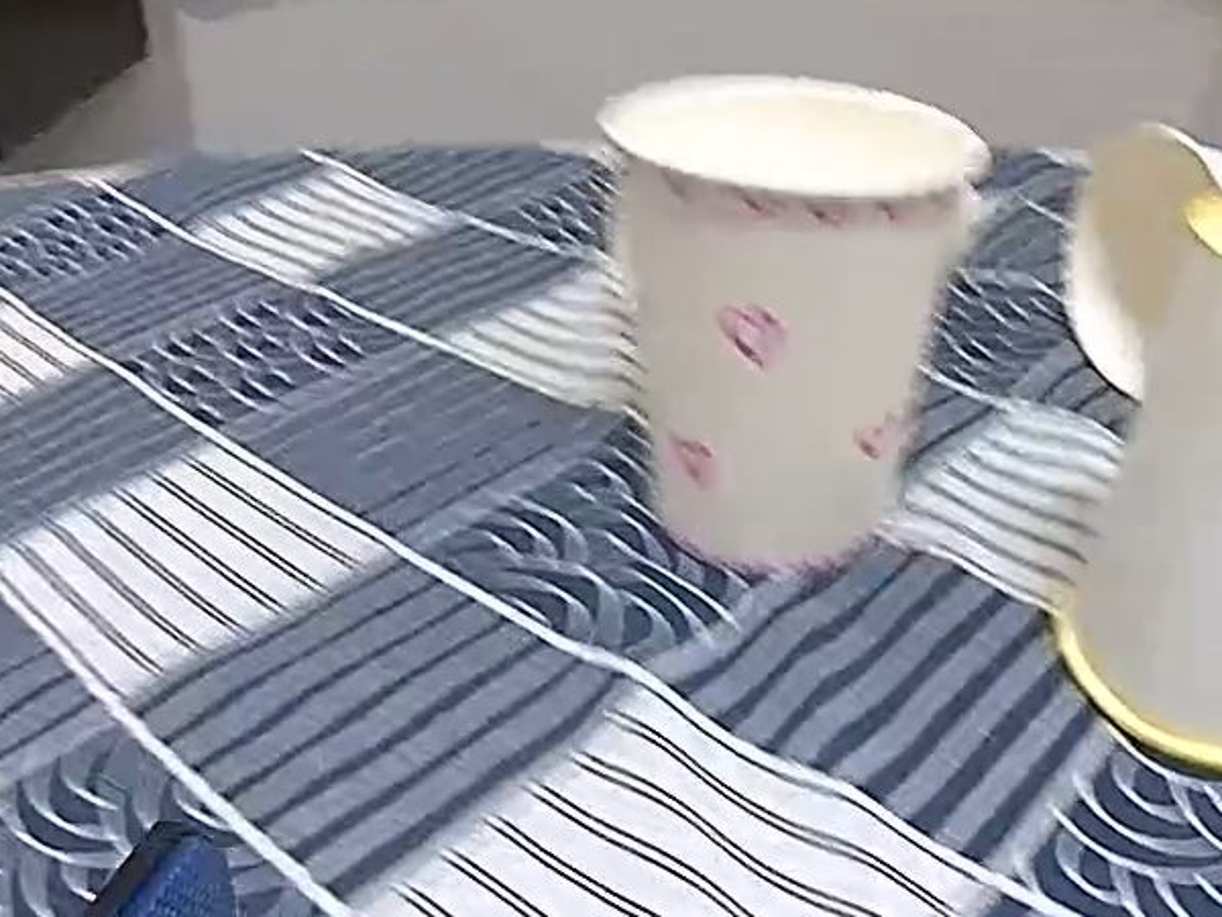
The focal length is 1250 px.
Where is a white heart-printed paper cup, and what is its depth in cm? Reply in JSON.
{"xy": [787, 219], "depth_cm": 21.6}
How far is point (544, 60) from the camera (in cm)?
103.9
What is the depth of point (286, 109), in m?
1.054
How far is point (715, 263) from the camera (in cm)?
22.6
